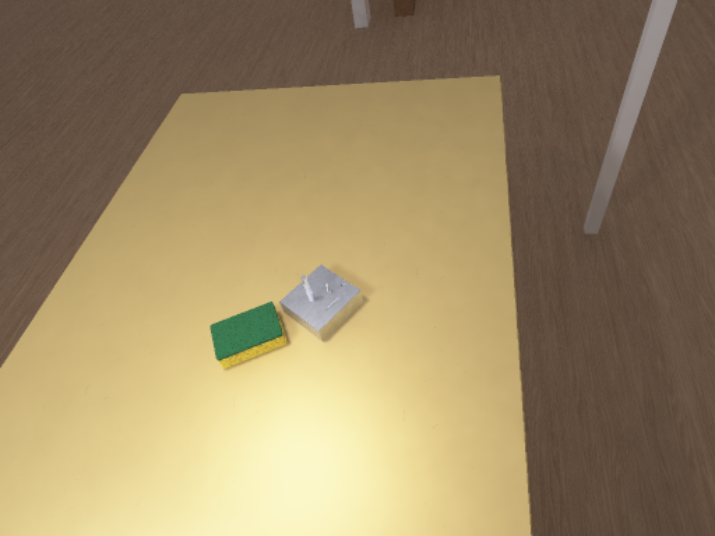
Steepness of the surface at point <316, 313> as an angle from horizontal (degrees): 0
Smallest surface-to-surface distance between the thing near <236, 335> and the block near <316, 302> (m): 0.01
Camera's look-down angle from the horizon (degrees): 50
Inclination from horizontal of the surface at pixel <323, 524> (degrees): 0
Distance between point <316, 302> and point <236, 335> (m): 0.13
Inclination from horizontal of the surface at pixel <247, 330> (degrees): 0
